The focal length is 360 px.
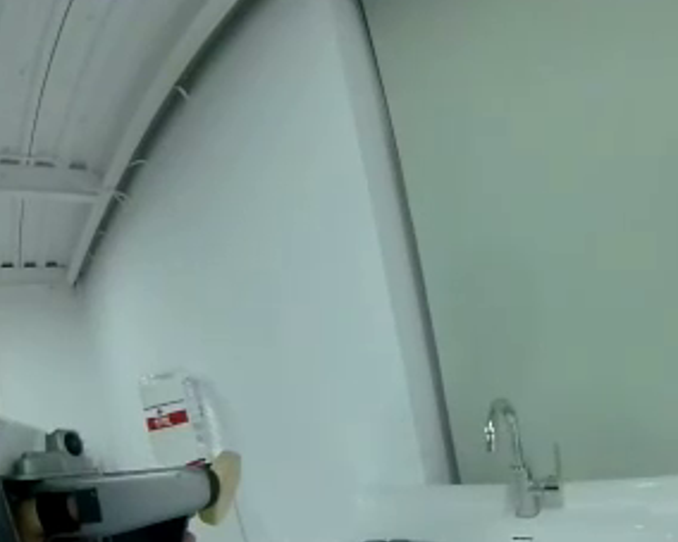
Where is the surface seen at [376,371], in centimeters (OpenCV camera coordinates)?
(9.1, 25.3, 88.5)

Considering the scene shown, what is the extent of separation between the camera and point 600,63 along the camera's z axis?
28.27 inches

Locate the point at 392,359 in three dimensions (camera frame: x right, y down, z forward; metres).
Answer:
(0.129, 0.214, 0.852)

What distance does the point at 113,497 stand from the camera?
0.16 m

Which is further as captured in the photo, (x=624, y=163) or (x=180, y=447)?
(x=180, y=447)

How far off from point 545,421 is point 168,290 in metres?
1.80

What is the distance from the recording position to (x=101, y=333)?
300.4 cm

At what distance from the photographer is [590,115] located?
72.8cm

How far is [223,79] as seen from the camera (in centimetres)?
158.1

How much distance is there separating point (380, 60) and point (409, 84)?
0.584 feet

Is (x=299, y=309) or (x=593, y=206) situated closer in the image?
(x=593, y=206)

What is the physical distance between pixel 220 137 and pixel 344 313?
3.350 feet

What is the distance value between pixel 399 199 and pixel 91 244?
3314 mm

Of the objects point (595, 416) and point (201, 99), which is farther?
point (201, 99)

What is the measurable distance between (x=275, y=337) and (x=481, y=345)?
65.7cm

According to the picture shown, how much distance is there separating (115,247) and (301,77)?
7.131 ft

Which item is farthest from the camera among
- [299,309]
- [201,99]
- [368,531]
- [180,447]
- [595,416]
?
[201,99]

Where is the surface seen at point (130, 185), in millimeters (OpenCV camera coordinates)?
(-1446, -630, 2436)

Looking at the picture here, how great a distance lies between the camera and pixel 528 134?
0.83m

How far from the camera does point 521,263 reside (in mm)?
809

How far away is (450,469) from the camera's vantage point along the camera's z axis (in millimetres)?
830

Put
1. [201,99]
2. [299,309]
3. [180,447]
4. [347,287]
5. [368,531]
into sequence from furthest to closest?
[201,99] > [180,447] > [299,309] > [347,287] > [368,531]

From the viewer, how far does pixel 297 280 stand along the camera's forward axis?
1116 mm
